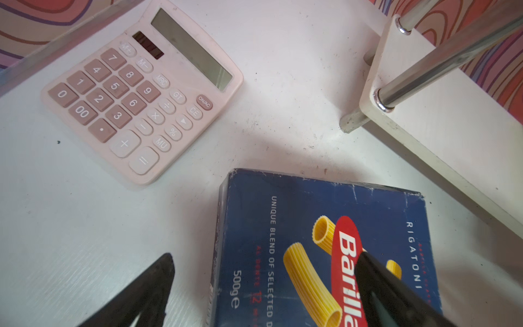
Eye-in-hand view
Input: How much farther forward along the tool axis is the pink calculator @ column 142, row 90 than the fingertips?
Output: Approx. 12.4 centimeters
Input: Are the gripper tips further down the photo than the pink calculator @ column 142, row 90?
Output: Yes
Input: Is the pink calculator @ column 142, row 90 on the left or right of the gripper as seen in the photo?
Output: Left
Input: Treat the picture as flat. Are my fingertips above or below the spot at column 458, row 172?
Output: Below
